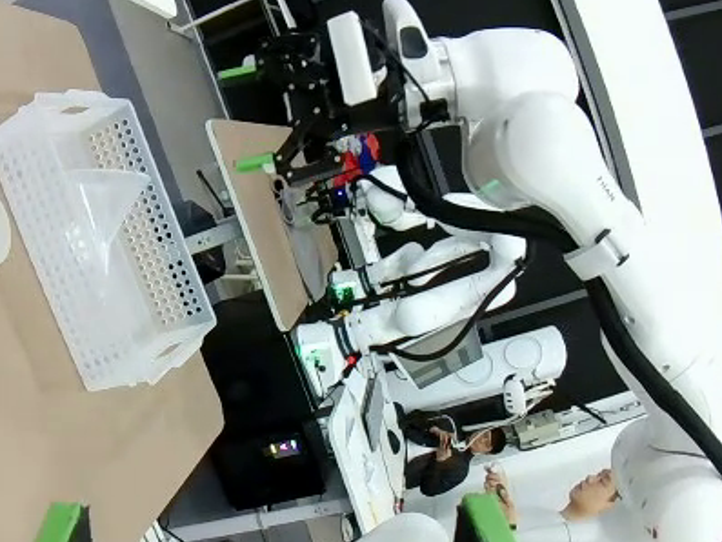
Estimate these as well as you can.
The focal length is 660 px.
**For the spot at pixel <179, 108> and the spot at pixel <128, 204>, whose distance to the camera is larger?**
the spot at pixel <179, 108>

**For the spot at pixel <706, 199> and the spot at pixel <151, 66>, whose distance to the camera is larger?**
the spot at pixel <706, 199>

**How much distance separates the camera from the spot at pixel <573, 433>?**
14.9 feet

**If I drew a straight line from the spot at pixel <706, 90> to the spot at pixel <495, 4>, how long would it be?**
5.4 feet

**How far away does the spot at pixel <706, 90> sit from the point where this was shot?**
13.8 feet

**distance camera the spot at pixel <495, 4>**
15.0 feet

